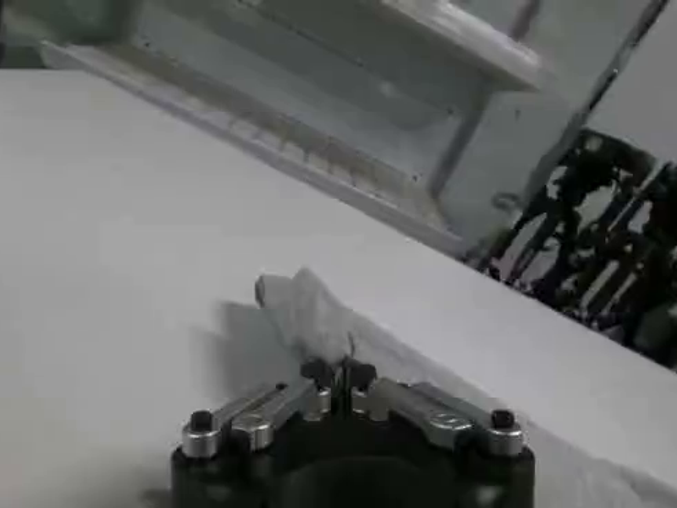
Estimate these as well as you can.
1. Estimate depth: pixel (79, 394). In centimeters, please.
Approximately 18.2 cm.
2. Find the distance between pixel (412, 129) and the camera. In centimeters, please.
Roughly 126.6 cm.
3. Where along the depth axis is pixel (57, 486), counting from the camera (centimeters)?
Maybe 14.8 cm.
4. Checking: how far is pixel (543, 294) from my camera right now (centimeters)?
Around 107.3 cm.
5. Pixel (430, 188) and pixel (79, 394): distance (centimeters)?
They're about 118.3 cm apart.
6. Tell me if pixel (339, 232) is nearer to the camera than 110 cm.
yep
